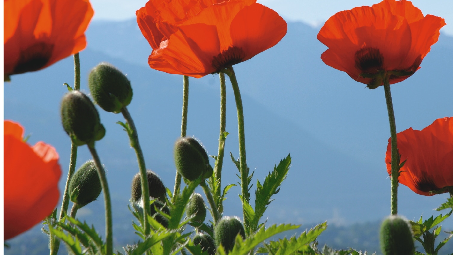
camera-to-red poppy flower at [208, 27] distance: 27 inches
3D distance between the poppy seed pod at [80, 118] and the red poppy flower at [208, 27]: 5 inches
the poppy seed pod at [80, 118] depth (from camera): 23 inches
